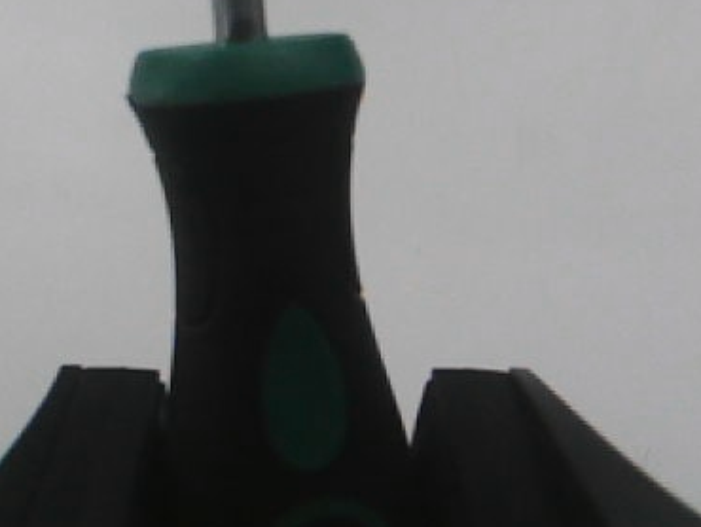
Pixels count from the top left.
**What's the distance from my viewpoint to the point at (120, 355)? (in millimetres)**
326 millimetres

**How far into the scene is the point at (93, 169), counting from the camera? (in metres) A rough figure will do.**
0.34 metres

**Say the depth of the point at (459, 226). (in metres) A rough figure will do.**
0.33 metres

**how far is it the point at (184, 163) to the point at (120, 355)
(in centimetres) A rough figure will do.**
24 centimetres

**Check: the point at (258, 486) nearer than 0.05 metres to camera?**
no

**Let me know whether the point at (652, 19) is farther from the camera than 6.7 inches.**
yes

